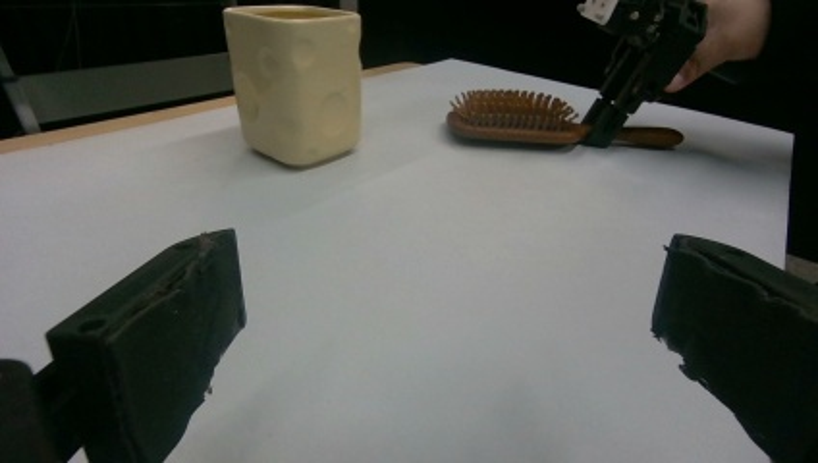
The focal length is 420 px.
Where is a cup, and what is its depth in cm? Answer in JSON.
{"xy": [294, 43], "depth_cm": 28.3}
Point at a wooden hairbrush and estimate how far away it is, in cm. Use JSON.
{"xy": [518, 116], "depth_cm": 41.1}
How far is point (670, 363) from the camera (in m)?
0.20
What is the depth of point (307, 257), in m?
0.24
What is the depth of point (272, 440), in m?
0.15
